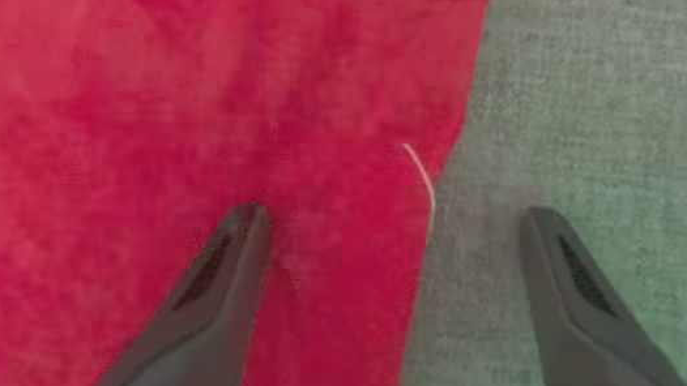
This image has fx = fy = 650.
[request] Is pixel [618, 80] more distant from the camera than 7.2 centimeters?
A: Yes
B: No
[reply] A
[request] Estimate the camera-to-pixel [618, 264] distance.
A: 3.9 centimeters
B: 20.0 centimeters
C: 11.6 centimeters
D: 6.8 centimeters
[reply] C
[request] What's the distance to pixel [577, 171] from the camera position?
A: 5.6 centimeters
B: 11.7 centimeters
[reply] B
